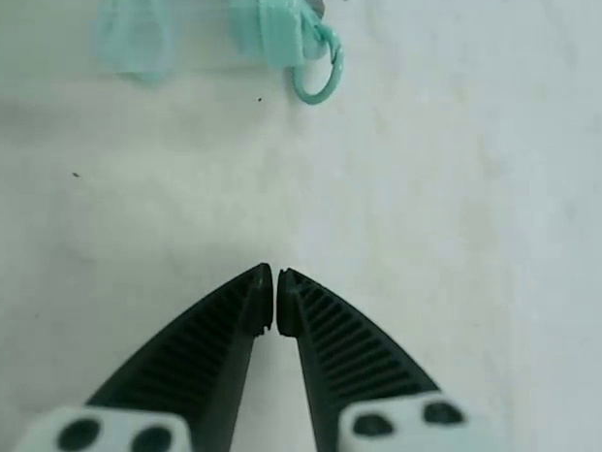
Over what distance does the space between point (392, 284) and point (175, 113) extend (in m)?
0.105

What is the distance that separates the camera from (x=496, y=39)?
180 millimetres

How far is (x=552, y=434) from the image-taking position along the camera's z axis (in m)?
0.180

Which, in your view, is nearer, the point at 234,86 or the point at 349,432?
the point at 349,432

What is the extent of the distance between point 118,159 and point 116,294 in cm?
4.8

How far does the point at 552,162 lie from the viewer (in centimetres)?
18.3

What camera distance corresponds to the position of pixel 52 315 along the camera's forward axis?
15.5 centimetres

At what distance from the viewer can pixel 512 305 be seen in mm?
179

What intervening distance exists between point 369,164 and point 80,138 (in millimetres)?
107

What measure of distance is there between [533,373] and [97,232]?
0.180 meters

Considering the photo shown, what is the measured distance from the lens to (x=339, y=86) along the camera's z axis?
17.2 centimetres

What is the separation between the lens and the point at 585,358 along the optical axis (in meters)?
0.183

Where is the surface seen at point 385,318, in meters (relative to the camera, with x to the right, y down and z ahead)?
(0.033, 0.037, 0.172)

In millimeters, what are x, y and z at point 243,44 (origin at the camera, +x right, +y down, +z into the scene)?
(-21, -67, 163)

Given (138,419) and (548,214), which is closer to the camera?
(138,419)

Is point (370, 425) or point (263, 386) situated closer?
point (370, 425)

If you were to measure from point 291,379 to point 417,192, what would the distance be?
0.291 feet

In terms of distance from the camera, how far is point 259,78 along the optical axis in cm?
16.6

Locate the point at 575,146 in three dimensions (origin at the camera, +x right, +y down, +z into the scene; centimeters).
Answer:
(11.6, -3.4, 18.5)

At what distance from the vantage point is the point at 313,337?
0.347 ft

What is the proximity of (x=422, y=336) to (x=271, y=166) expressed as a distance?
9.0cm
